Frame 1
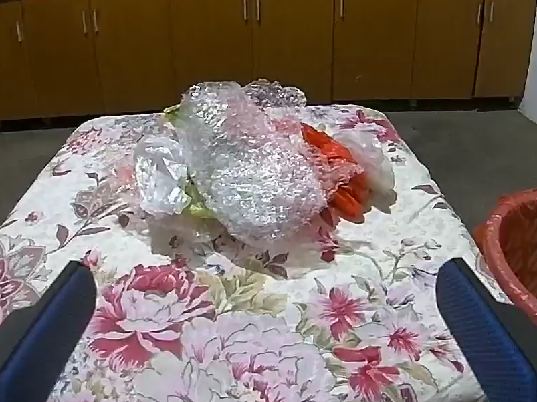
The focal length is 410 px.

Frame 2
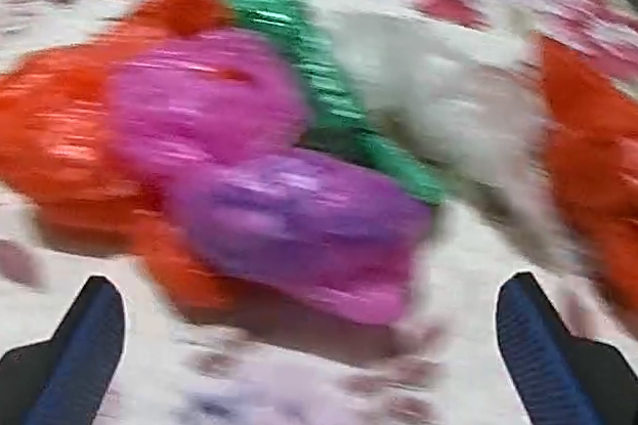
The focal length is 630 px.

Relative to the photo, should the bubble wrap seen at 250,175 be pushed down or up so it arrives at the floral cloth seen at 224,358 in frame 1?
Down
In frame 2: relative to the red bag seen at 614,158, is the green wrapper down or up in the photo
Up
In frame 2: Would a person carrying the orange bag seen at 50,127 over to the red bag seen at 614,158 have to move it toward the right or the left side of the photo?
Right
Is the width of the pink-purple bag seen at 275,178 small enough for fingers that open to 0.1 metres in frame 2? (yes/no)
Yes
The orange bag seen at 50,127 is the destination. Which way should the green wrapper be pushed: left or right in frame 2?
Left
